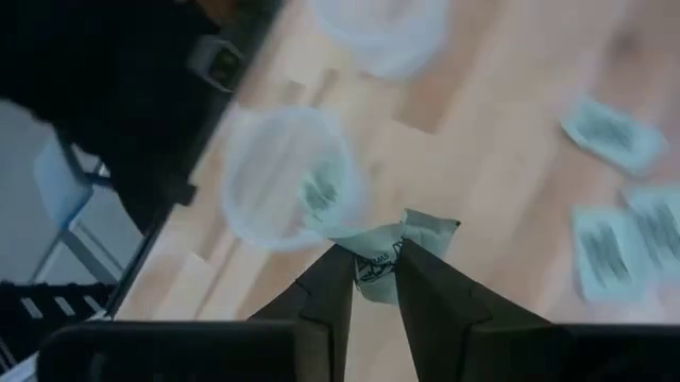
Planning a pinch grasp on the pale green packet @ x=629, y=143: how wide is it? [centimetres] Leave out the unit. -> 3.6
